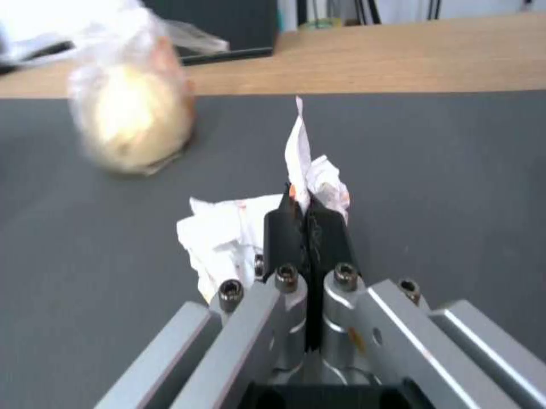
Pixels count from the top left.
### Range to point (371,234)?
15.6 cm from the camera.

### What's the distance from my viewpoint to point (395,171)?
Somewhere near 18.9 cm.

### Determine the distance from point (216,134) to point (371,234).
15.1 cm

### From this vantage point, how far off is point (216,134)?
The depth is 24.5 cm.

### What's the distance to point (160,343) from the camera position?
Roughly 6.9 cm.

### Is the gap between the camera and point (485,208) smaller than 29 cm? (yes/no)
yes

